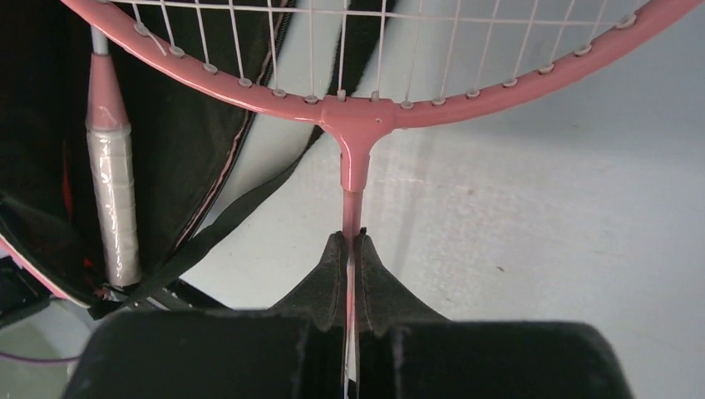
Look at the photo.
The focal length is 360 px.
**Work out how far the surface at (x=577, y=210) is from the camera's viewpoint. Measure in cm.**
15.5 cm

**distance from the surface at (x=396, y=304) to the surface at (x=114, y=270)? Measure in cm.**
27.6 cm

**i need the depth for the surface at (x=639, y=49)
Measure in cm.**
12.0 cm

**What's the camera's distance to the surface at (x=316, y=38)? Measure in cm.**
18.0 cm

